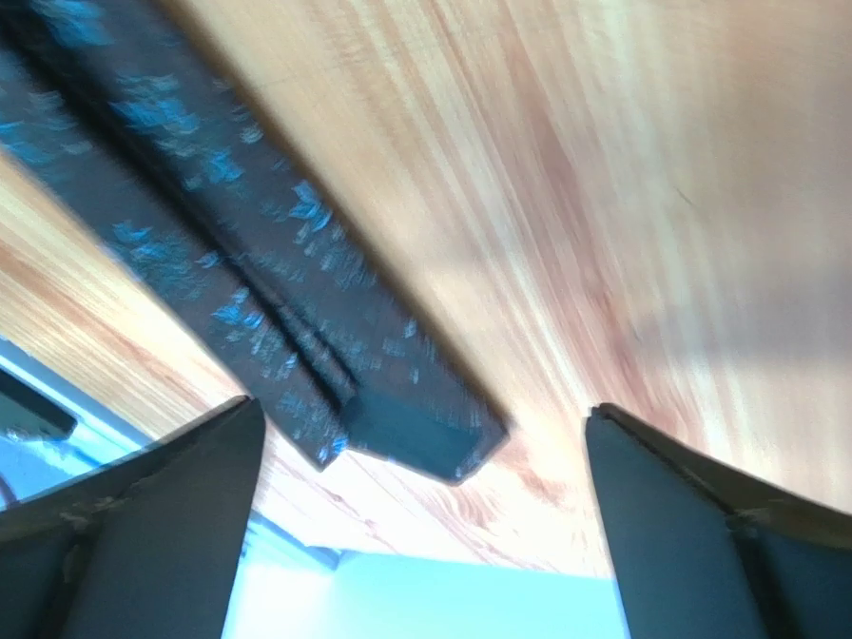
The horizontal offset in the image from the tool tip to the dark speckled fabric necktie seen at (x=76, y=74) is 7.2 centimeters left.
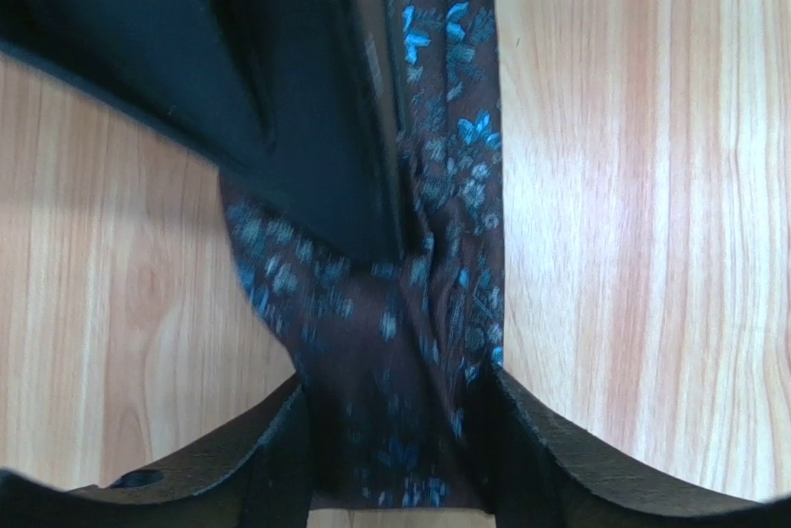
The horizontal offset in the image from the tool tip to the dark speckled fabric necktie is 0.4 centimeters left.
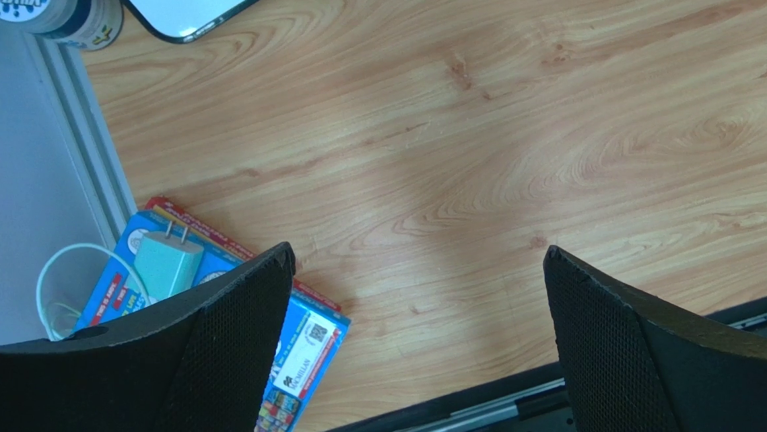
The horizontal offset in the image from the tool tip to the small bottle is 27.5 centimeters left.
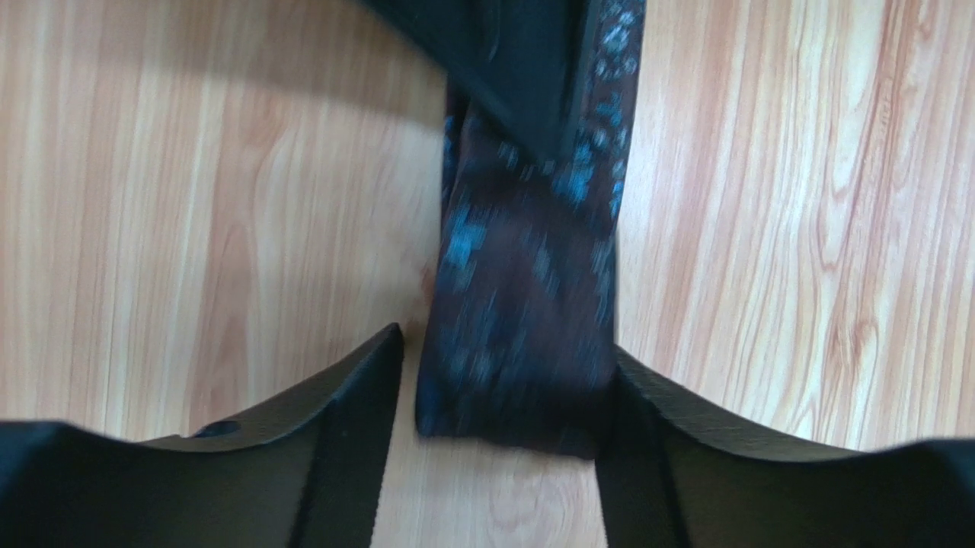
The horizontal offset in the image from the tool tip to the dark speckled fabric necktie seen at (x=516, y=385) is 0.6 centimeters right.
